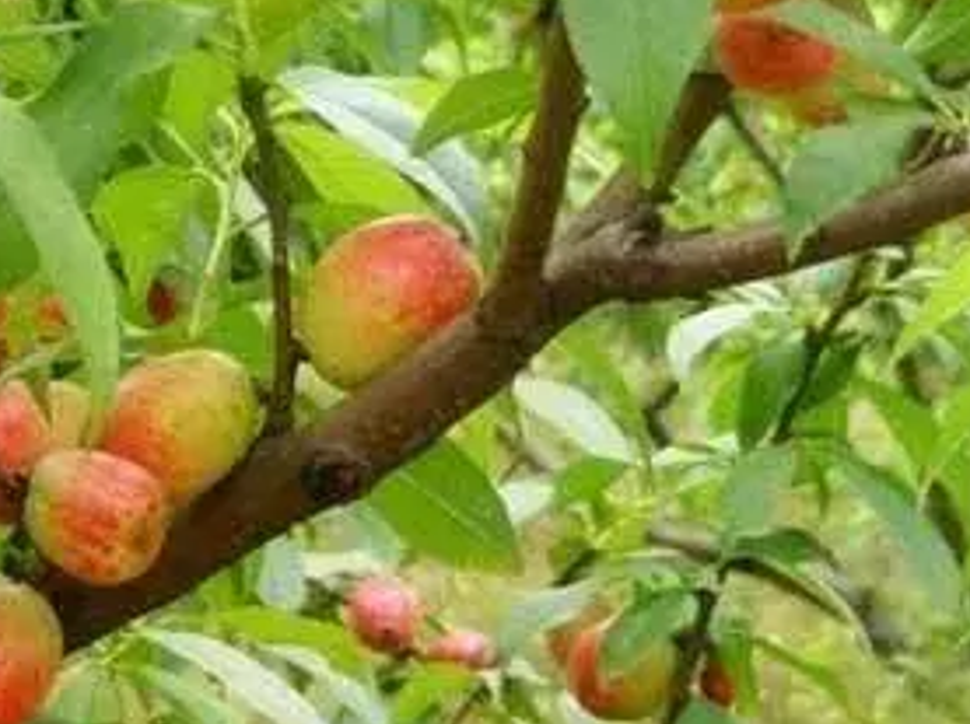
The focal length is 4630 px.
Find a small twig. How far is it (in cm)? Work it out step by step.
Location: (278, 250)
Edges: (253, 78), (288, 428)
Apparent size = sqrt((288 - 253)^2 + (428 - 78)^2) = 352 px
Actual size: about 8.0 cm
Depth = focal length * actual size / apparent size = 4630 * 8.0 / 352 = 105.2 cm
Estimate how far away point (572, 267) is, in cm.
103.2
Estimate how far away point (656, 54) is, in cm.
93.9
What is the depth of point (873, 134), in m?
1.016
